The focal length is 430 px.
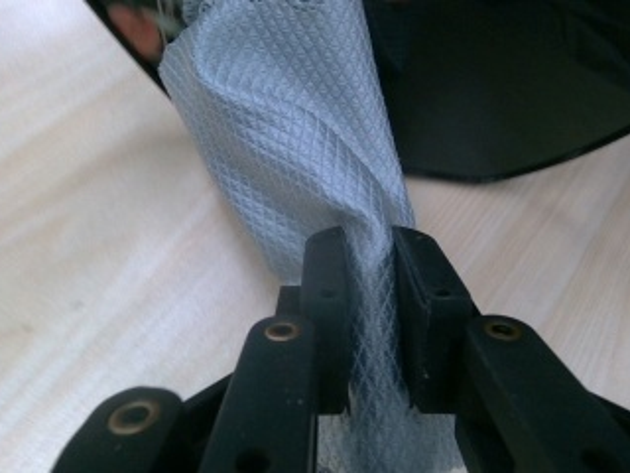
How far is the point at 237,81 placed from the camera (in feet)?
0.31

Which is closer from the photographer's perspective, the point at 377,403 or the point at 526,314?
the point at 377,403

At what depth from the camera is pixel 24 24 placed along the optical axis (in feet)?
0.57

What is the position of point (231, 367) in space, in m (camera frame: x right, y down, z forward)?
(-0.027, 0.042, 0.139)

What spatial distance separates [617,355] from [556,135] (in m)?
0.09

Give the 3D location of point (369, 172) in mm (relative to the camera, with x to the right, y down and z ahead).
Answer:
(13, -15, 100)

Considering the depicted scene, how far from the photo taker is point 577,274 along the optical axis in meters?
0.16

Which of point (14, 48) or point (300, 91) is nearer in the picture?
point (300, 91)

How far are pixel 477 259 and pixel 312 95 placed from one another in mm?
98

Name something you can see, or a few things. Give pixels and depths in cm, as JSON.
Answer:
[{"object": "pale grey cloth", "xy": [292, 127], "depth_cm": 9.4}]

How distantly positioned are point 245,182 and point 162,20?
0.04 m

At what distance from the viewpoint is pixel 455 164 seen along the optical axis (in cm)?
16.4

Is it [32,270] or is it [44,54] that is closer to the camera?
[32,270]

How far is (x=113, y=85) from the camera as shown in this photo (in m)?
0.17

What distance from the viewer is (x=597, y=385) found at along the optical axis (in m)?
0.15

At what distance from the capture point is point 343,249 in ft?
0.30

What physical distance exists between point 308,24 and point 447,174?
0.313ft

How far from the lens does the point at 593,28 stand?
11.2 cm
